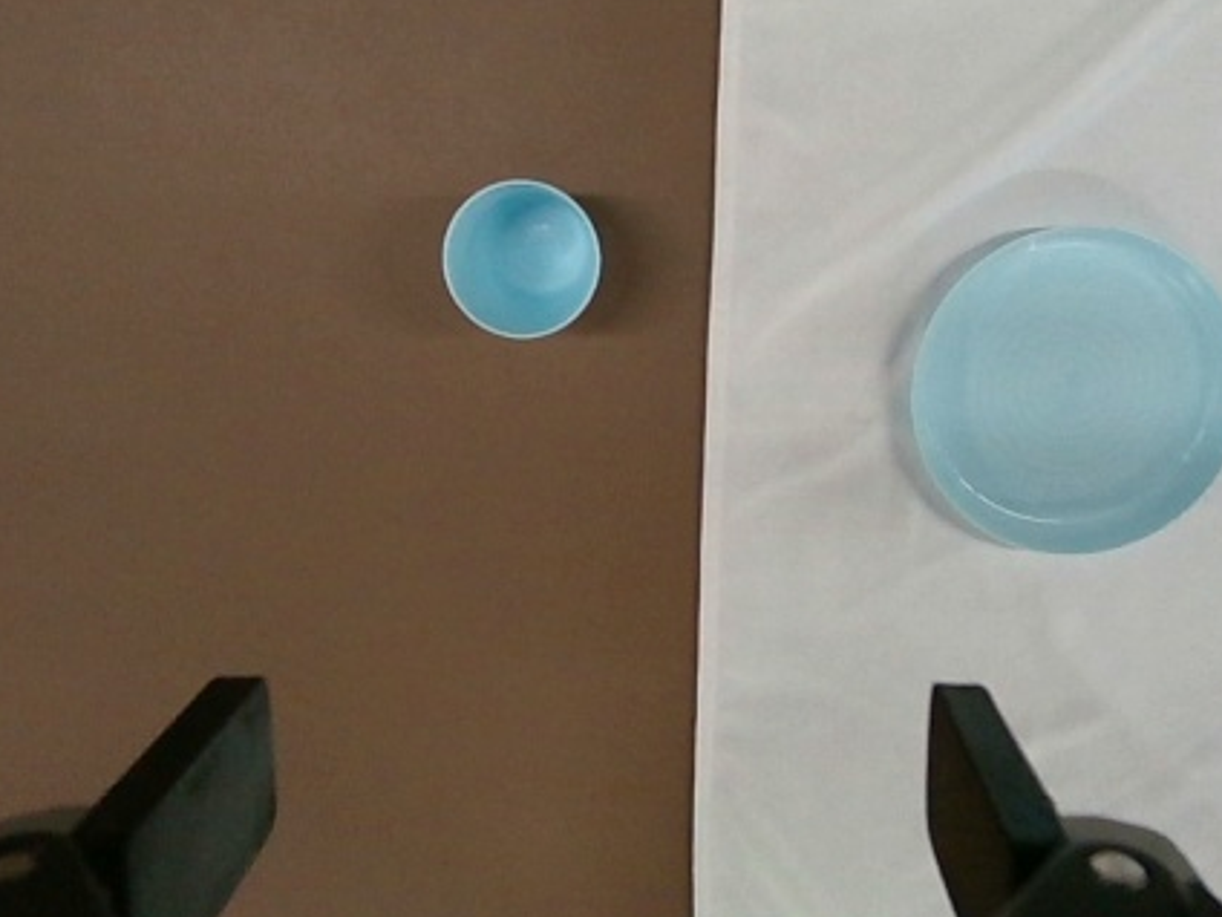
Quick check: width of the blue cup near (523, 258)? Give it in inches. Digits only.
3.3

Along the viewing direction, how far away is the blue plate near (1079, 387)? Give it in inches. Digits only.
24.5

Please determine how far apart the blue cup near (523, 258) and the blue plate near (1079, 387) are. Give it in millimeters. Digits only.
318

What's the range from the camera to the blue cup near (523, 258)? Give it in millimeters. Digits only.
620

